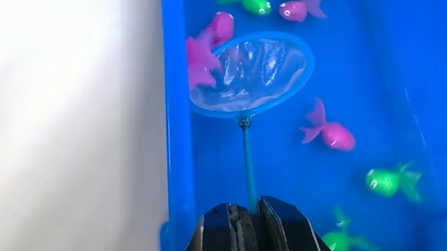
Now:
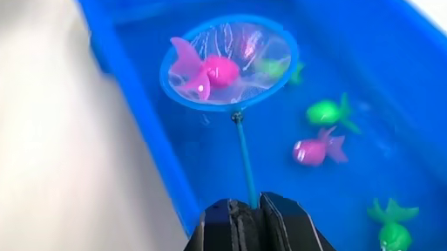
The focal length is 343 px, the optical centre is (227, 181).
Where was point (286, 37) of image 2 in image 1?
moved
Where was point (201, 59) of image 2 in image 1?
moved
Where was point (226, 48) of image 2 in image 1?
moved
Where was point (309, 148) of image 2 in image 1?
moved
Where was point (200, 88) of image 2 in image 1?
moved
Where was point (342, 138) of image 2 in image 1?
moved
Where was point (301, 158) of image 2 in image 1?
moved
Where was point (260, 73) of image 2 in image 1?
moved
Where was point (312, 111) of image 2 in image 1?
moved
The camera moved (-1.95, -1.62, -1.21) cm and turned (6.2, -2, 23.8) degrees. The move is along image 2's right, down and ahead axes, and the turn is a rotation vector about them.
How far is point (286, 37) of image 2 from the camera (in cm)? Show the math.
In image 1: it moved, so can't triangulate
Depth: about 18.5 cm
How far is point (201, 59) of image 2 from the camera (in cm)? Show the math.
In image 1: it moved, so can't triangulate
Depth: about 19.2 cm
